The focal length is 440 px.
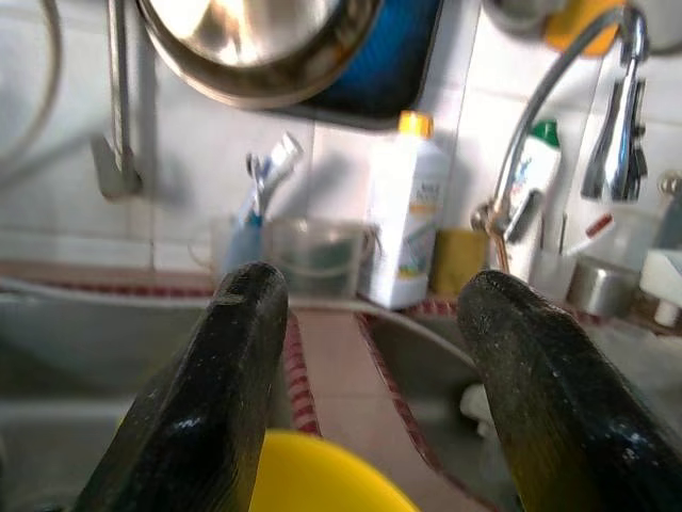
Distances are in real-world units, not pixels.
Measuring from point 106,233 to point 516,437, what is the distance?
56.4 cm

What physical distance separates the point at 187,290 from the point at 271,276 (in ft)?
1.439

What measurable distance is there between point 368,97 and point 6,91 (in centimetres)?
40.1

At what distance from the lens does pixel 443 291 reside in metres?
0.602

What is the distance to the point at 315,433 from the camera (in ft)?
0.958

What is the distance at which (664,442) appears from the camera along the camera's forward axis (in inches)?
2.19

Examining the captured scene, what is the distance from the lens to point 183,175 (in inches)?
20.88

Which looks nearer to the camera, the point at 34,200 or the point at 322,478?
the point at 322,478

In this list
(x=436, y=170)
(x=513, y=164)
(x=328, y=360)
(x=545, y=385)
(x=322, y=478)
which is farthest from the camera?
(x=513, y=164)

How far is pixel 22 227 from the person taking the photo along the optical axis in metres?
0.510

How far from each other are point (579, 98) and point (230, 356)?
0.690m

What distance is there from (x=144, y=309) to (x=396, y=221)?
0.988 feet

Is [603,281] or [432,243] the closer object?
[432,243]

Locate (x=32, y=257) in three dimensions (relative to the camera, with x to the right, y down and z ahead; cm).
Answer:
(-38.4, 0.3, 52.1)

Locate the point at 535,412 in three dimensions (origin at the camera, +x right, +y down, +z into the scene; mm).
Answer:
(31, 26, 70)

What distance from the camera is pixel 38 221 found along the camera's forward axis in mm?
512

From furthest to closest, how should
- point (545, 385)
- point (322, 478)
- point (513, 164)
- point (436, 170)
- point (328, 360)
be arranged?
point (513, 164)
point (436, 170)
point (328, 360)
point (322, 478)
point (545, 385)

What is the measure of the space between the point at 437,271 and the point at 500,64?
293 mm

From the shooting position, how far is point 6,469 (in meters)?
0.420

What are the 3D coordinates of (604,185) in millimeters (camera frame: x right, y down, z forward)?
(259, -70, 423)

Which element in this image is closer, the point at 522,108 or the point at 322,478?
the point at 322,478

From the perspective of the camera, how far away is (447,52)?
0.556 m

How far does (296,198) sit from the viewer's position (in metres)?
0.566
